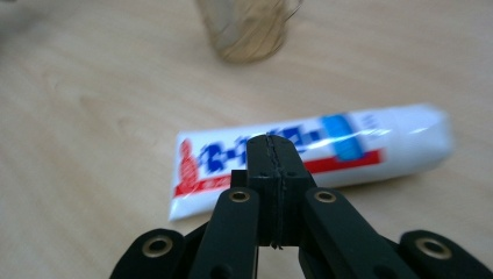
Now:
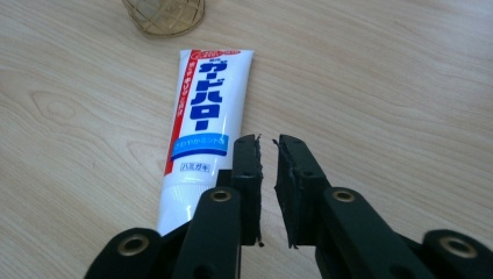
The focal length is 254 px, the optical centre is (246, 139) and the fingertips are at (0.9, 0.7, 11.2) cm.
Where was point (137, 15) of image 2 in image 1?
[217, 44]
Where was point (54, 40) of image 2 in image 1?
[138, 70]
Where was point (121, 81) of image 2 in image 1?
[199, 111]
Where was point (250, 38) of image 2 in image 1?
[334, 63]
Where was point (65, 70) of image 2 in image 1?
[149, 98]
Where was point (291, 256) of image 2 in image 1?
out of view
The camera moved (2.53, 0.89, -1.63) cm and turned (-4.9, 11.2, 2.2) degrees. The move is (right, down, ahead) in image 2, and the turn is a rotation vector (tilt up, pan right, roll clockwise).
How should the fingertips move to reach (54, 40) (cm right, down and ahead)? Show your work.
Same point in image 1: (138, 70)
Lens distortion: small, but the parallax is too slight for a reliable depth
Depth by eye ≈ 22.9 cm
Right of the camera ≈ -17.5 cm
Down from the camera ≈ -9.1 cm
Offset = (right, down, depth) - fingertips = (-17.5, -9.1, 22.9) - (0.9, 0.7, 11.2) = (-18.4, -9.8, 11.7) cm
Would the fingertips close on that exact spot? no
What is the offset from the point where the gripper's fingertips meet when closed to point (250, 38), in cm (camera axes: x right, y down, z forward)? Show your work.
Same point in image 1: (334, 63)
Lens distortion: small
Corrected for the turn = (334, 63) rotated by (4.9, -11.2, -2.2) degrees = (280, 40)
Disparity in x = 280 - 250 = 30 px
Pixels from centre = 280 - 246 = 34 px
Depth = (focal length * move right - pixels from centre * move ahead) / disparity = (254 * 2.53 - 34 * (-1.63)) / 30 = (642.62 - (-55.42)) / 30 = 698.04 / 30 = 23.3 cm
Right of the camera = (x - centre x) * depth / focal length = (250 - 246) * 23.3 / 254 = 0.4 cm
Down from the camera = (y - centre y) * depth / focal length = (38 - 139) * 23.3 / 254 = -9.3 cm
Offset = (right, down, depth) - fingertips = (0.4, -9.3, 23.3) - (0.9, 0.7, 11.2) = (-0.5, -10.0, 12.1) cm
Would the fingertips close on that exact spot? no
